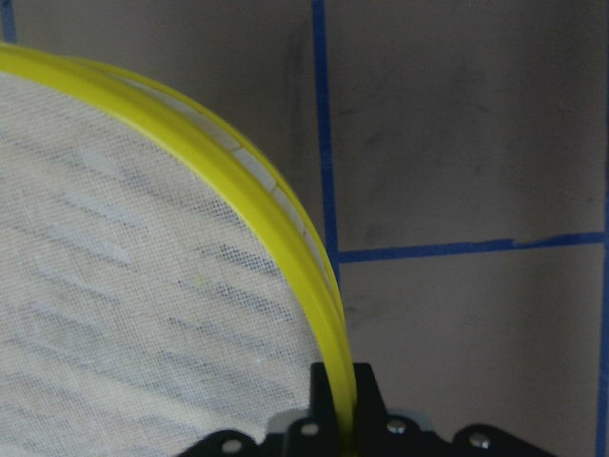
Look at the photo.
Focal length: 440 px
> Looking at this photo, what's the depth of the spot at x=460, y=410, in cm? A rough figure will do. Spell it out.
thirty-eight centimetres
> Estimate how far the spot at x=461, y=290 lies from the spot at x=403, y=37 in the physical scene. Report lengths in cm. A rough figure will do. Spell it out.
twenty centimetres
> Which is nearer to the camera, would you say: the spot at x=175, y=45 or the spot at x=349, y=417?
the spot at x=349, y=417
